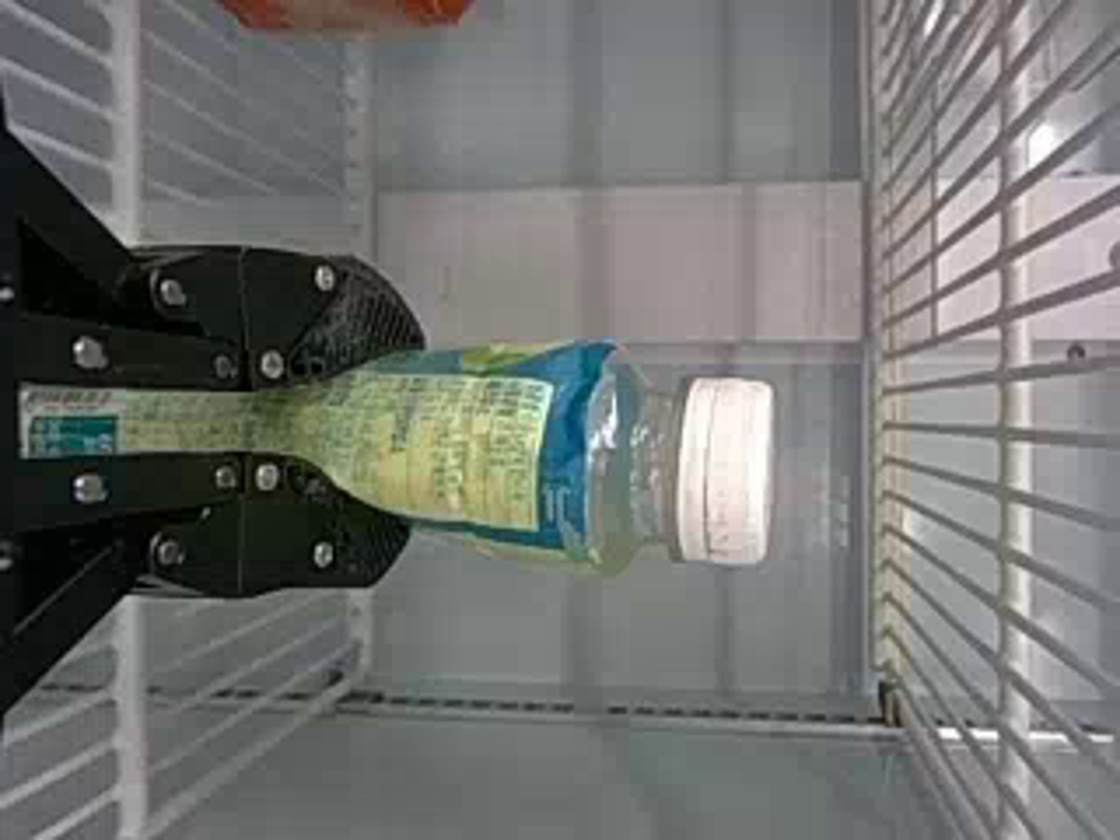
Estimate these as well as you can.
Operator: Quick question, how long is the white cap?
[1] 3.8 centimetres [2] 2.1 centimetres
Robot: 1
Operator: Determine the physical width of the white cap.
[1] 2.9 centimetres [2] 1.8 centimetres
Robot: 2
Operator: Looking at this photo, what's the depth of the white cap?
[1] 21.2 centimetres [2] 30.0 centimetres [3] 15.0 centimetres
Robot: 3
